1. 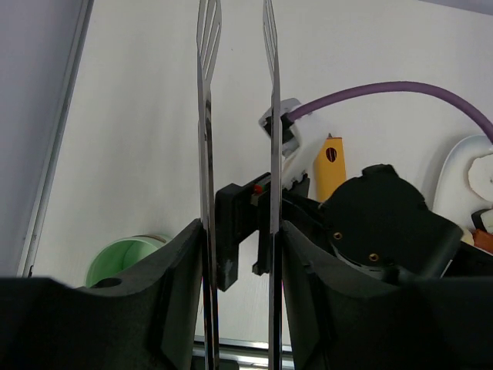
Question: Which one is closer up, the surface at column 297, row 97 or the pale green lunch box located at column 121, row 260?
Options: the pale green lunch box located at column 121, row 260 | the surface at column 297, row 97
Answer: the pale green lunch box located at column 121, row 260

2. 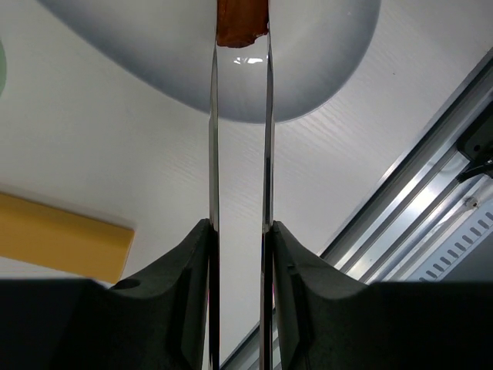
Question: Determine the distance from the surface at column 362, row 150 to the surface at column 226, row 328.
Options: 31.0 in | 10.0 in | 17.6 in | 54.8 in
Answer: 10.0 in

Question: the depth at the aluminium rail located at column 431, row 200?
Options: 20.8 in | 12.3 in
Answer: 12.3 in

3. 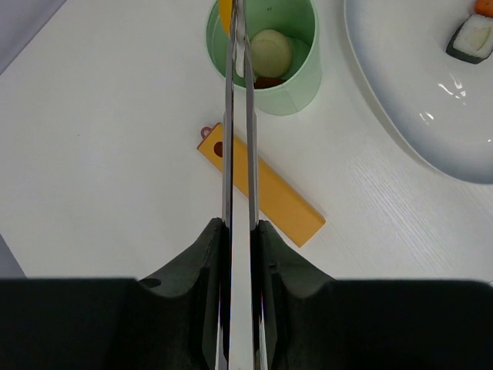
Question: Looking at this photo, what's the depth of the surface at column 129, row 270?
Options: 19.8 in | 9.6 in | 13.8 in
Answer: 19.8 in

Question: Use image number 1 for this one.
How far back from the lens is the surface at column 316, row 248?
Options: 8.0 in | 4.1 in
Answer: 4.1 in

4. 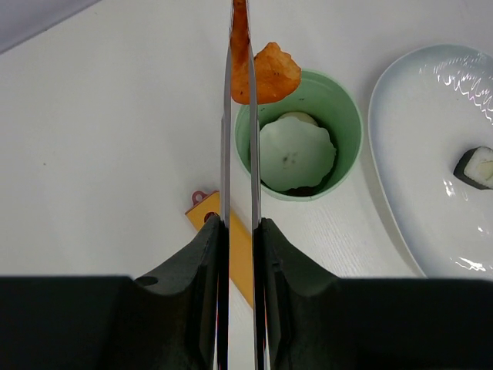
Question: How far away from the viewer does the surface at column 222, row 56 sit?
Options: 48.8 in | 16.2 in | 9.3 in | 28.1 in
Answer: 16.2 in

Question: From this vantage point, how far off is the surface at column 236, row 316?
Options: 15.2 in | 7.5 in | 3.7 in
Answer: 15.2 in

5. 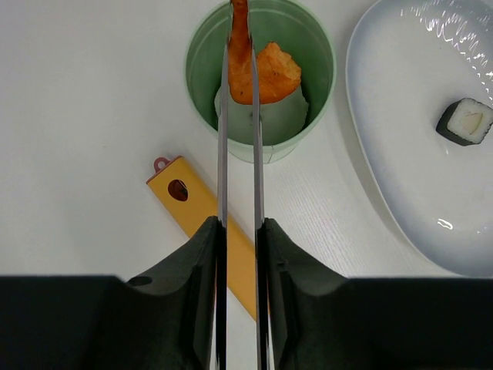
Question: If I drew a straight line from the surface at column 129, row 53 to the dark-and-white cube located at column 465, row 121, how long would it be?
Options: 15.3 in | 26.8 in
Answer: 15.3 in

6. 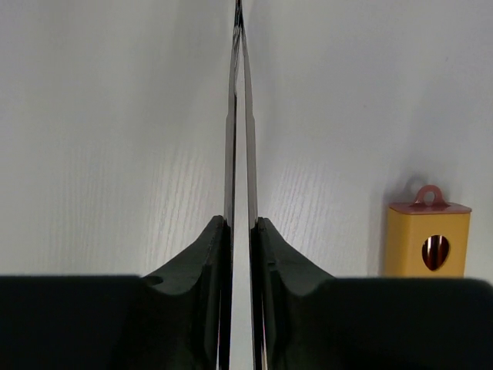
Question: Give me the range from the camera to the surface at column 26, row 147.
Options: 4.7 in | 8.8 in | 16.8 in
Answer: 8.8 in

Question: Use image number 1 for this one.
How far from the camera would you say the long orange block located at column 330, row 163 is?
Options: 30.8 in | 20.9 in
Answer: 20.9 in

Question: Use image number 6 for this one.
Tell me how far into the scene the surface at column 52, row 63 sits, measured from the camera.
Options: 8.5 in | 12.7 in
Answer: 8.5 in

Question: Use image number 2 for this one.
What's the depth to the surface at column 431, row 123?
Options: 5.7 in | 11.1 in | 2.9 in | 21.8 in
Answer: 11.1 in

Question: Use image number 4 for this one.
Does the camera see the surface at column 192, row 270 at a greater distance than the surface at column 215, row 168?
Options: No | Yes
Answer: No

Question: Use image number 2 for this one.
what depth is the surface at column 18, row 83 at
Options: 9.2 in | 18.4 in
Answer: 9.2 in

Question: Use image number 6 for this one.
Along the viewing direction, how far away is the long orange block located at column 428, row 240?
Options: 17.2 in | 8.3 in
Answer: 8.3 in

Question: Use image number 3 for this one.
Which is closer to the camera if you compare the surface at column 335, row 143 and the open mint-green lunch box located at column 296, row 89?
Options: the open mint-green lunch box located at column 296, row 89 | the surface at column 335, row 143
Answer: the open mint-green lunch box located at column 296, row 89

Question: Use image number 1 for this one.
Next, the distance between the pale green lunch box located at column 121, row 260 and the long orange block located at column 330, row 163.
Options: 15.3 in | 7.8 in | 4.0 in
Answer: 15.3 in

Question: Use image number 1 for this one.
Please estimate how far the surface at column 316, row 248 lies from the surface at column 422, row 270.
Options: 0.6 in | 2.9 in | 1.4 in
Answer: 2.9 in

